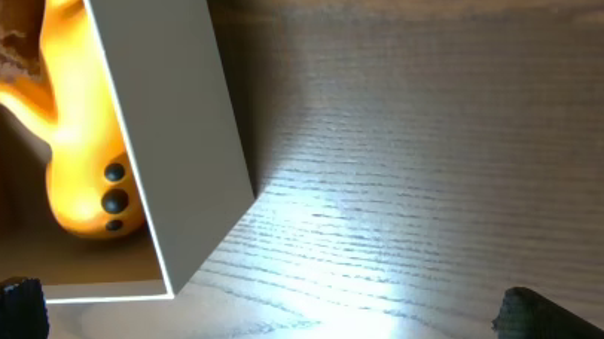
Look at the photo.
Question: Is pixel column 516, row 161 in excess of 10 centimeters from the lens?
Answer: Yes

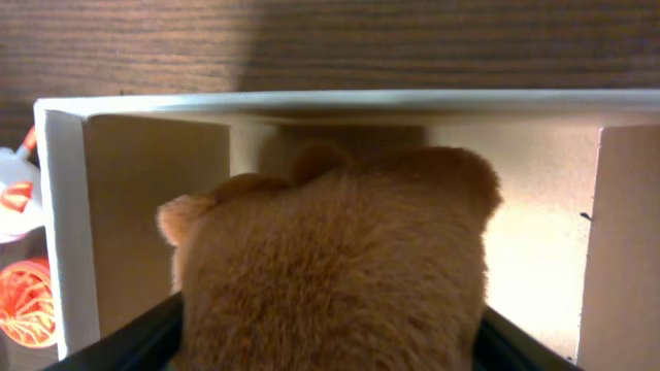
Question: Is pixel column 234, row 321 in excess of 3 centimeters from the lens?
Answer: Yes

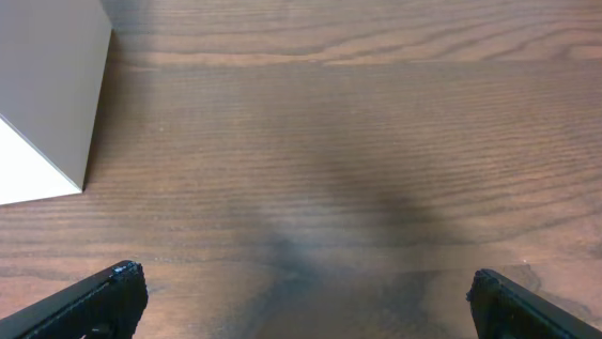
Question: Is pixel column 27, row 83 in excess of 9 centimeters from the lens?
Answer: Yes

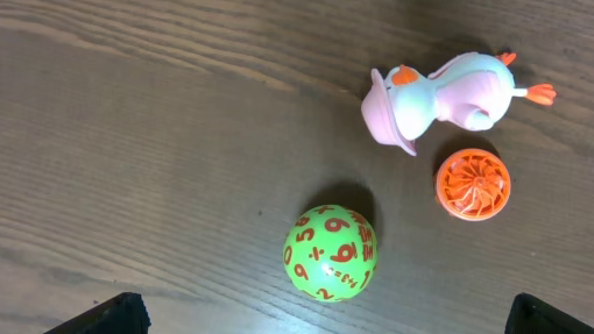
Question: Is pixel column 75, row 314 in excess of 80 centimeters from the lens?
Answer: No

